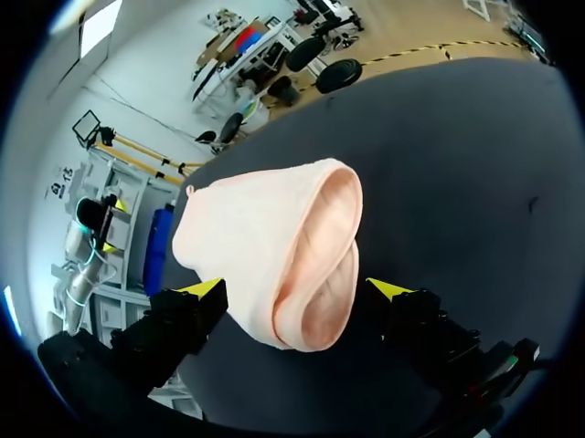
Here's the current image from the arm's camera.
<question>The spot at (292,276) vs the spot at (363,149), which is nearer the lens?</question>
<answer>The closer one is the spot at (292,276).</answer>
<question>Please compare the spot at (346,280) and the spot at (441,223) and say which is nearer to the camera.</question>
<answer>The spot at (441,223) is in front.</answer>
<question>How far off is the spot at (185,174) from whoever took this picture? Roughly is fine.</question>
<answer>Roughly 181 cm.</answer>
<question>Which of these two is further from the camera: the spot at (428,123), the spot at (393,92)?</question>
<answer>The spot at (393,92), I'd say.</answer>
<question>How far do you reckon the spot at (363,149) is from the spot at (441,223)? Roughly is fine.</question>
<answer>My estimate is 11 cm.</answer>
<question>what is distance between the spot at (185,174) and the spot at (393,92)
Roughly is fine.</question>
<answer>Estimated: 213 cm.</answer>
